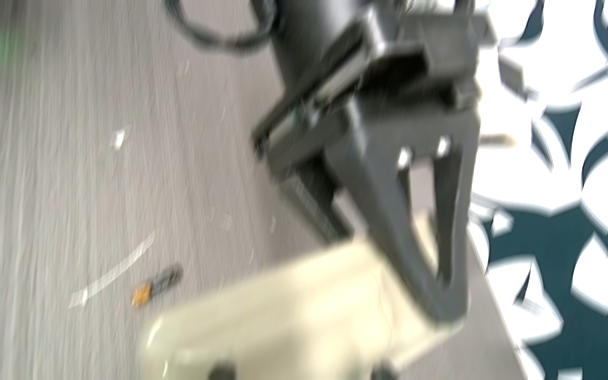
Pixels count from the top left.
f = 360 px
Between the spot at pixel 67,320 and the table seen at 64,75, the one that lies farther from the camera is the table seen at 64,75.
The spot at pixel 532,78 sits 0.644m from the camera.
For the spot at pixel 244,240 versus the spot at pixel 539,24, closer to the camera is the spot at pixel 244,240.
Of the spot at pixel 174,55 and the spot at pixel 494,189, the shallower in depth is the spot at pixel 174,55.
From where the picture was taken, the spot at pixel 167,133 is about 0.382m away.
